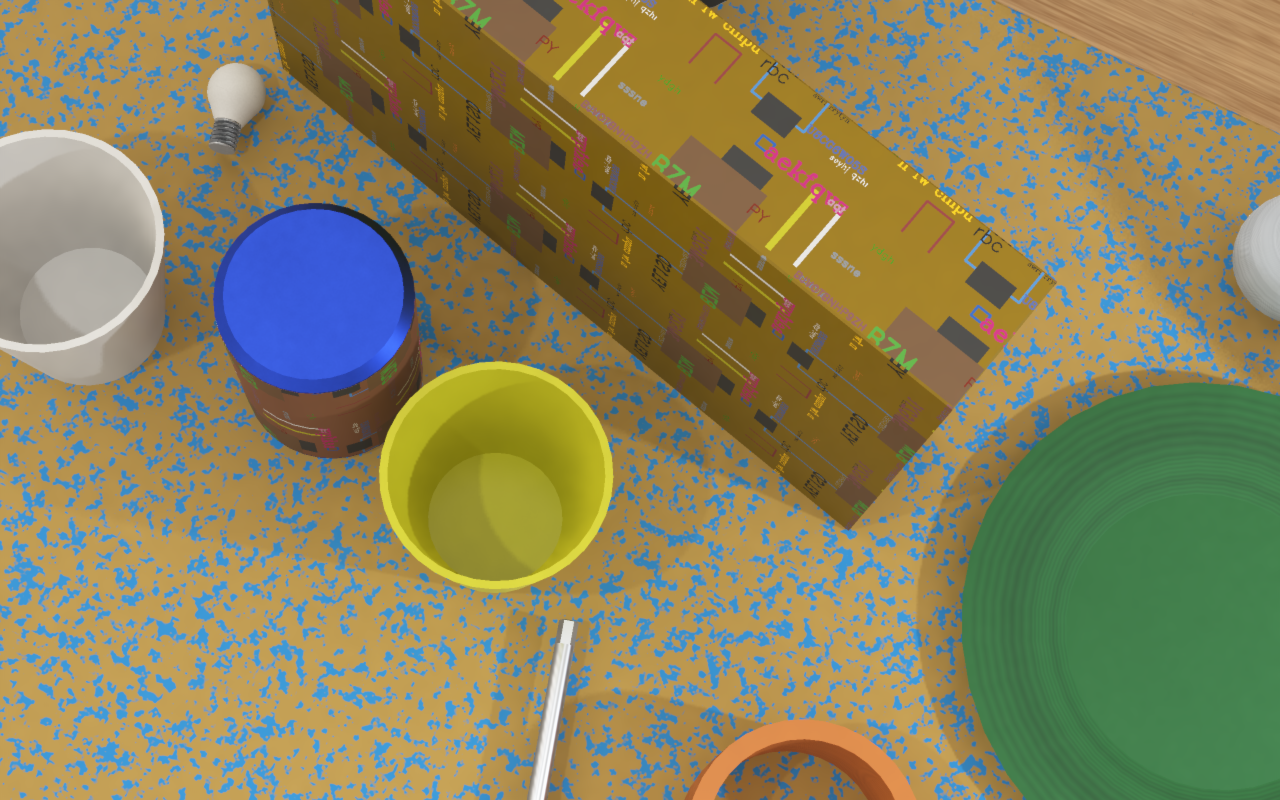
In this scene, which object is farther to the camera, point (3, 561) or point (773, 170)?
point (3, 561)

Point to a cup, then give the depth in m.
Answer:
[496, 475], 0.847 m

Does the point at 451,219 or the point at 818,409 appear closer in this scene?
the point at 818,409

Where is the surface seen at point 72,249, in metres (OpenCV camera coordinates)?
(-0.239, -0.063, 0.858)

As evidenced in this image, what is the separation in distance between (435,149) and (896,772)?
0.308 metres

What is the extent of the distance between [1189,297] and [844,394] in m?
0.243

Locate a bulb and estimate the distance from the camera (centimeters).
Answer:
(233, 103), 86.3 centimeters

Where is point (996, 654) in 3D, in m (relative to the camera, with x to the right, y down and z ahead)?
(0.146, 0.104, 0.834)

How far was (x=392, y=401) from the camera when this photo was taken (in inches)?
31.58

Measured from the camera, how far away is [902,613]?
0.848 metres

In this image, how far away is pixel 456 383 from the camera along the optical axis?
778mm

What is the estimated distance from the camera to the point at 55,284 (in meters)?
0.854

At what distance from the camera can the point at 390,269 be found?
75.6 cm

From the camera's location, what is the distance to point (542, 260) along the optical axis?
850mm

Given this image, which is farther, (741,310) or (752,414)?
(752,414)

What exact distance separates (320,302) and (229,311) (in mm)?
33

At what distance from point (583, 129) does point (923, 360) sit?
140 millimetres

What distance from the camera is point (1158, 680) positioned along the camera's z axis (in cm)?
84.5

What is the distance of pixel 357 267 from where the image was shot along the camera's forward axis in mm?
755
